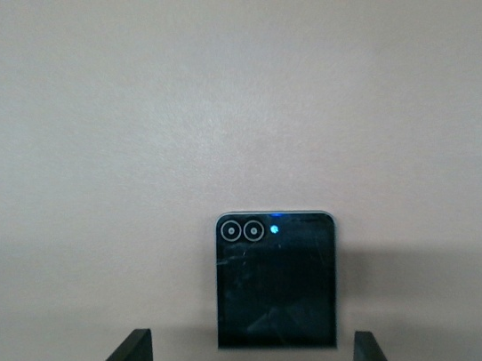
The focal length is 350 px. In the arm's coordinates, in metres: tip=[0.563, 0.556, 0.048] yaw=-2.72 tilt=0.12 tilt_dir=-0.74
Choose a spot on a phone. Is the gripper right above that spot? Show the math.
Phone: pixel (275, 255)
Going straight down, the gripper lands at: (264, 309)
Gap right in the image ≈ 0.008 m
Gap up in the image ≈ 0.034 m
Image right, in the arm's axes = (cos(yaw), sin(yaw)) = (cos(-2.72), sin(-2.72)) = (-0.912, -0.409)
Image up, in the arm's axes = (-sin(yaw), cos(yaw)) = (0.409, -0.912)
Move = gap right × image right + gap up × image up = 0.008 × (-0.912, -0.409) + 0.034 × (0.409, -0.912) = (0.007, -0.034) m
Goal = tip + move = (0.563, 0.556) + (0.007, -0.034) = (0.570, 0.522) m
Distance to move = √(0.007² + (-0.034)²) = 0.035 m
Lined up (within 0.02 m)? 0.035 ≥ 0.02, so no
